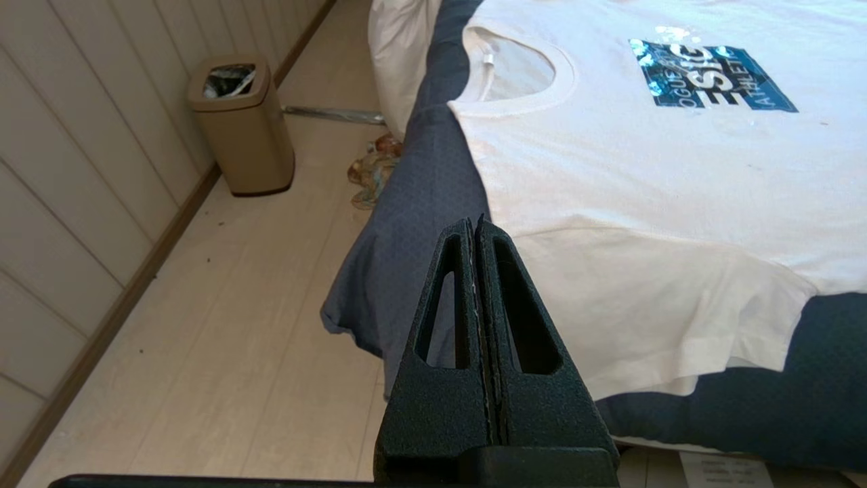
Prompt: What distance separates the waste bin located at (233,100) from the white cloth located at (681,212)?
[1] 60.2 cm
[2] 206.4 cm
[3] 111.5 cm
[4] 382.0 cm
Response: [3] 111.5 cm

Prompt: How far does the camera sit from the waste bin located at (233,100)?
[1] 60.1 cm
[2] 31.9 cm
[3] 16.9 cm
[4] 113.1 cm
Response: [4] 113.1 cm

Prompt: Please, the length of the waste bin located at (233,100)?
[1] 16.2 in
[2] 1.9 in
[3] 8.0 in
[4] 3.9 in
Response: [1] 16.2 in

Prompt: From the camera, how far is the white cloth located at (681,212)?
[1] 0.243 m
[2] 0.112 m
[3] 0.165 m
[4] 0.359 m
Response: [4] 0.359 m

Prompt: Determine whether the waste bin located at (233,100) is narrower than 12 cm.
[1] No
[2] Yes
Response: [1] No

